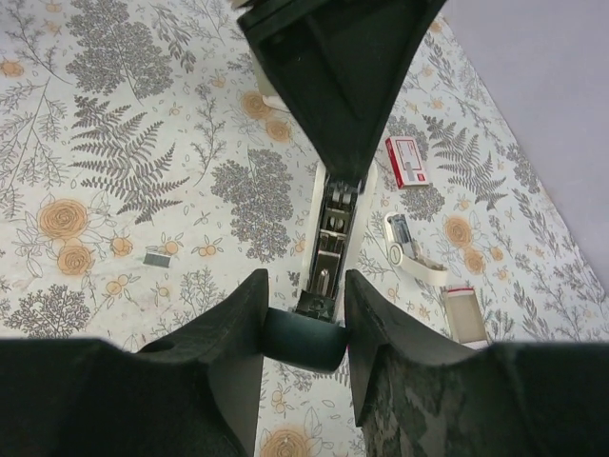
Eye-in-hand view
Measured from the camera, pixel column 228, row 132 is 417 mm away.
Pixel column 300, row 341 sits 124 mm from the camera.
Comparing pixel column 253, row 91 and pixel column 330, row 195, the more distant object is pixel column 253, row 91.
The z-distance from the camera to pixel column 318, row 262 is 171 mm.
